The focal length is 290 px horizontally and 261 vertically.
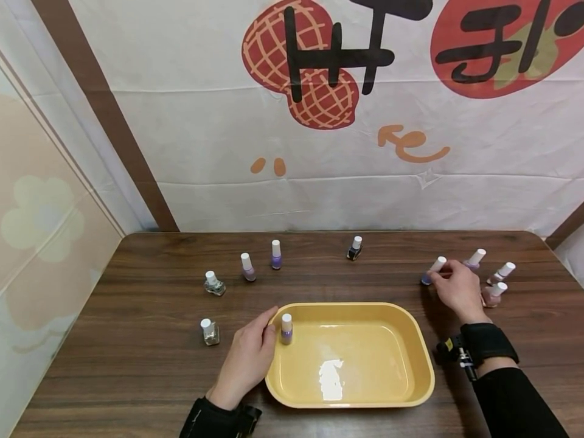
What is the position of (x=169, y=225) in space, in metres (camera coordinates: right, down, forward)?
(-0.290, 0.018, 0.700)

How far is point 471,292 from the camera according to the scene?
46.8 centimetres

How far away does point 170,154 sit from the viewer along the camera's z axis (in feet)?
1.726

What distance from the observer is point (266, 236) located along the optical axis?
71.4 centimetres

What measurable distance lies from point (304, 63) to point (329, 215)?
370 millimetres

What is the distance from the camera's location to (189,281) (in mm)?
607

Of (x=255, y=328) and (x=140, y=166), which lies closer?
(x=255, y=328)

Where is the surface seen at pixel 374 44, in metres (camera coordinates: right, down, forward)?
(0.118, -0.278, 0.415)

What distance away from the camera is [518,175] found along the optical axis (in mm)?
595

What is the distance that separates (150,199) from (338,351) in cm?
50.4

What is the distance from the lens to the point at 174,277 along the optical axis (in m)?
0.613

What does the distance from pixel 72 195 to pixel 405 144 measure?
24.65 inches

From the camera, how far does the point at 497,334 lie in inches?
15.96

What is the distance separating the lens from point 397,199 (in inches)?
25.78

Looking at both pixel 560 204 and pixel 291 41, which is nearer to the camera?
pixel 291 41

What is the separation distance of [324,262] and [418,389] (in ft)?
0.981

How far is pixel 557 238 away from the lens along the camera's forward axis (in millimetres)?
728

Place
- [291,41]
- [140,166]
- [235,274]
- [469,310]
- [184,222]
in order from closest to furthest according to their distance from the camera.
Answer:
[291,41] < [469,310] < [140,166] < [235,274] < [184,222]

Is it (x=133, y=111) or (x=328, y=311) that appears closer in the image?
(x=133, y=111)

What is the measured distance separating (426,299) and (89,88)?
70.7 cm

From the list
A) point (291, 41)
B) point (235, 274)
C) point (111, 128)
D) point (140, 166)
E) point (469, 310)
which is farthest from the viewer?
point (235, 274)

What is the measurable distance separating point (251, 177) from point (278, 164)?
0.061 m

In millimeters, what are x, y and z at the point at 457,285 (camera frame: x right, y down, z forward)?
(275, 124, 483)
